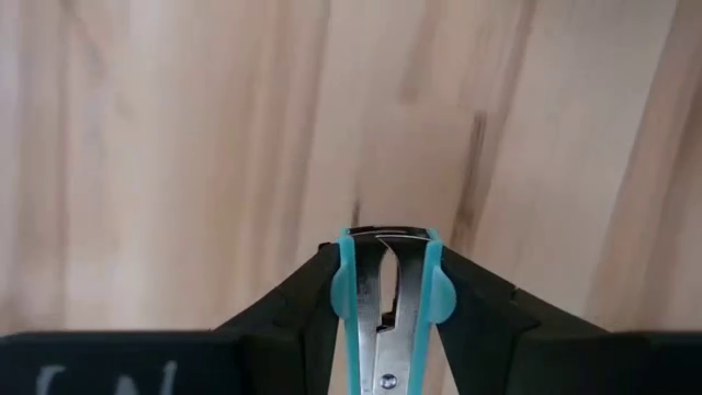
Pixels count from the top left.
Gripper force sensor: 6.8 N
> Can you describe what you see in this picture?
Two black gripper fingers are on either side of a small metal tool with teal sides, above a light wooden surface.
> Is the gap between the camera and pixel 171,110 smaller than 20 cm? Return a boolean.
True
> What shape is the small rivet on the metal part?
Round
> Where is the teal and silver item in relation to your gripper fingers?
Between them
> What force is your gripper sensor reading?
My gripper force sensor reads 6.8 N.
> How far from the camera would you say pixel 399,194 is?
About 13.9 cm.
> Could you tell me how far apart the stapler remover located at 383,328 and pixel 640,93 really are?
About 11.6 cm.
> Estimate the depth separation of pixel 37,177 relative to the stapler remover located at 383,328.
About 6.7 cm.
